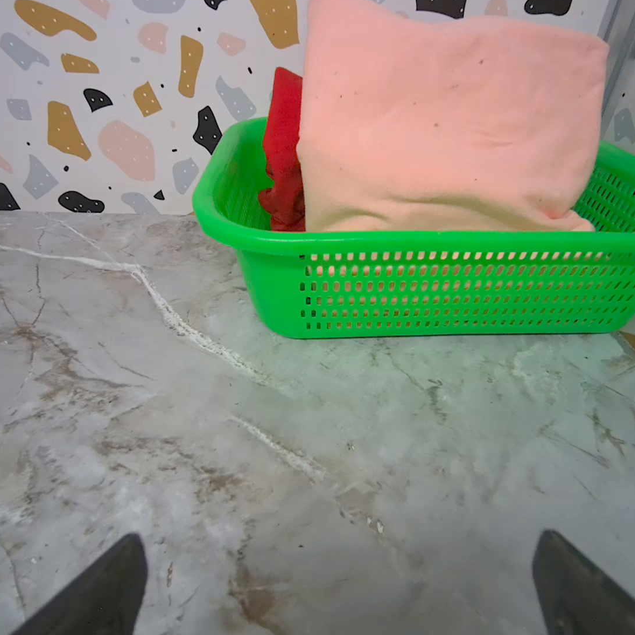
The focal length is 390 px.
Question: Tell me the horizontal and vertical moves to align the end effector with the cloth near (x=448, y=131).
A: left 77mm / up 79mm
B: right 77mm / down 79mm
C: left 77mm / down 79mm
D: right 77mm / up 79mm
Answer: D: right 77mm / up 79mm

Question: Advance the TCP 500mm along its approach direction: would it remain short of the cloth near (x=448, y=131)?
A: No
B: Yes
Answer: A: No

